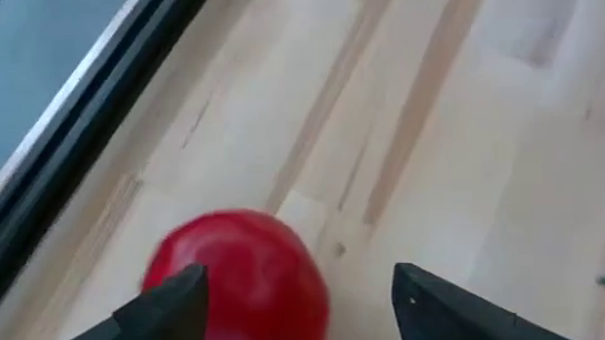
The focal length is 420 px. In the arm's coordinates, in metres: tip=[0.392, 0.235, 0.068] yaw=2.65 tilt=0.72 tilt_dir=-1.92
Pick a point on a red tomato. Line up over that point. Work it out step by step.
Red tomato: at (267, 286)
Spot straight below the gripper: (310, 301)
Offset right in the picture ≈ -0.013 m
Offset up in the picture ≈ 0.003 m
Picture right, in the arm's axes = (cos(yaw), sin(yaw)) = (cos(2.65), sin(2.65)) = (-0.882, 0.472)
Picture up, in the arm's axes = (-sin(yaw), cos(yaw)) = (-0.472, -0.882)
Move = offset right · picture right + offset up · picture up = -0.013 · (-0.882, 0.472) + 0.003 · (-0.472, -0.882) = (0.010, -0.009) m
Goal = tip + move = (0.392, 0.235) + (0.010, -0.009) = (0.402, 0.226) m
Distance to move = √(0.010² + (-0.009)²) = 0.013 m
Lined up before the move (within 0.02 m)? 0.013 < 0.02, so yes
